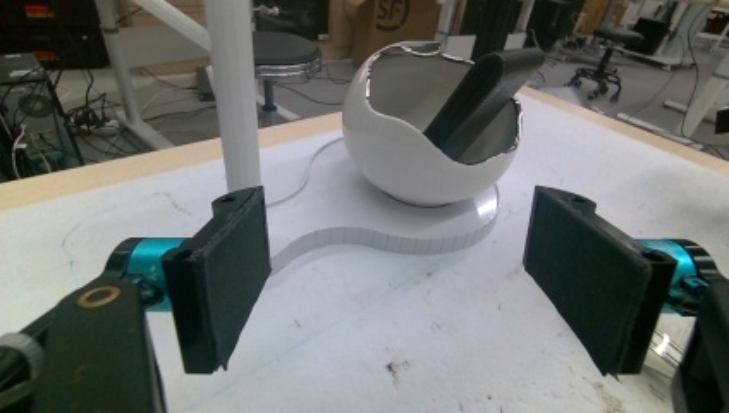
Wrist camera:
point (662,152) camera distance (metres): 0.47
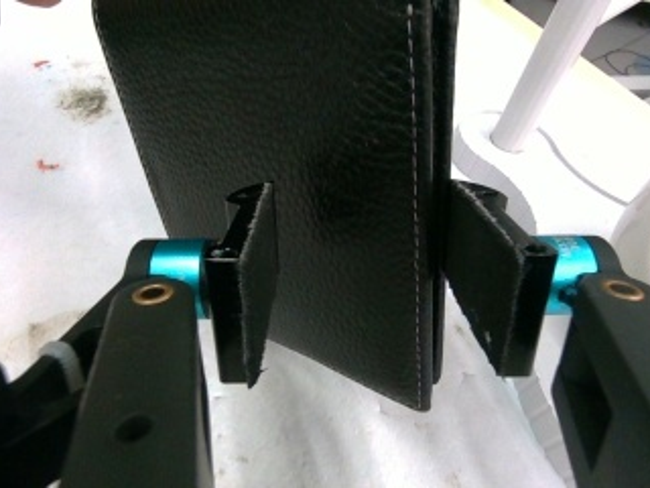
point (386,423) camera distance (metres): 0.15
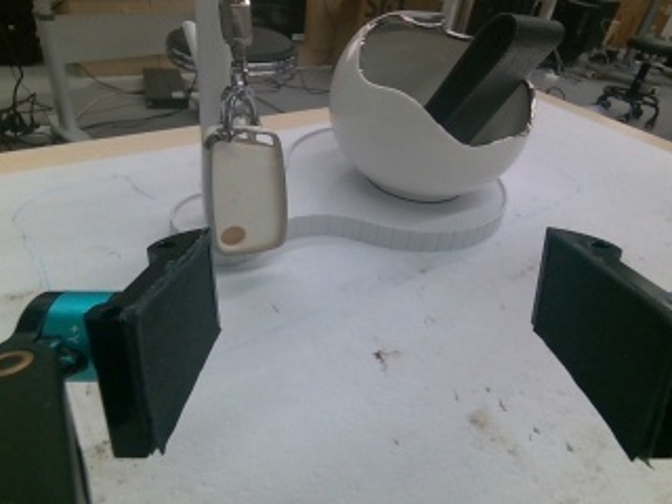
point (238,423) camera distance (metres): 0.18
